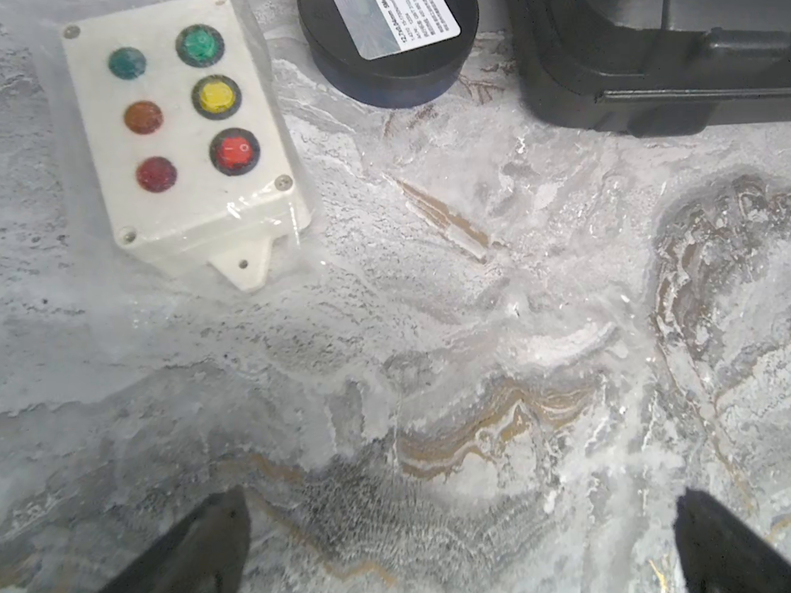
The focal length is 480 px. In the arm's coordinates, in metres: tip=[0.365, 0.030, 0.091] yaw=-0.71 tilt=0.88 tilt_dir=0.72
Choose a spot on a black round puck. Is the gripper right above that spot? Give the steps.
Black round puck: pixel (389, 10)
Spot straight below the gripper: (422, 497)
Offset right in the image ~ -0.023 m
Offset up in the image ~ 0.188 m
Image right, in the arm's axes = (cos(yaw), sin(yaw)) = (cos(-0.71), sin(-0.71)) = (0.758, -0.652)
Image up, in the arm's axes = (-sin(yaw), cos(yaw)) = (0.652, 0.758)
Move = offset right * image right + offset up * image up = -0.023 * (0.758, -0.652) + 0.188 * (0.652, 0.758) = (0.105, 0.158) m
Goal = tip + move = (0.365, 0.030) + (0.105, 0.158) = (0.470, 0.188) m
Length of the move = sqrt(0.105**2 + 0.158**2) = 0.190 m
Lined up (within 0.02 m)? 0.190 >= 0.02, so no
